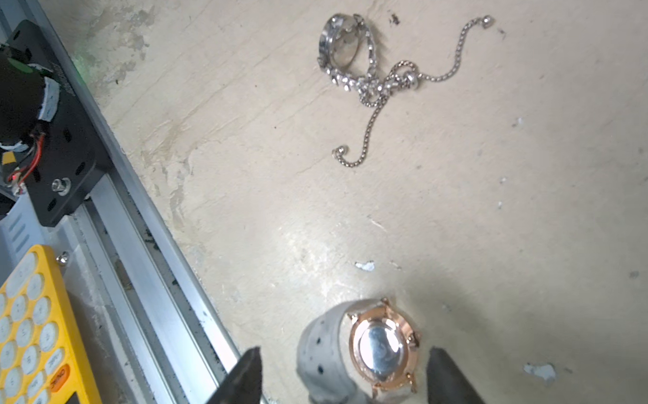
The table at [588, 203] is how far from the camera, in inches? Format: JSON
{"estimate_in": 4.9}
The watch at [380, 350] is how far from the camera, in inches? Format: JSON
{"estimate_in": 5.7}
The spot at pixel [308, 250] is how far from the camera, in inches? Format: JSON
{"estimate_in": 6.8}
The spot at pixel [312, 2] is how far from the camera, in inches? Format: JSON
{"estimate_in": 7.7}
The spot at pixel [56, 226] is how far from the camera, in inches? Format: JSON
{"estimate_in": 10.2}
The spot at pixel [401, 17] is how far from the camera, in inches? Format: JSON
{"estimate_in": 6.7}
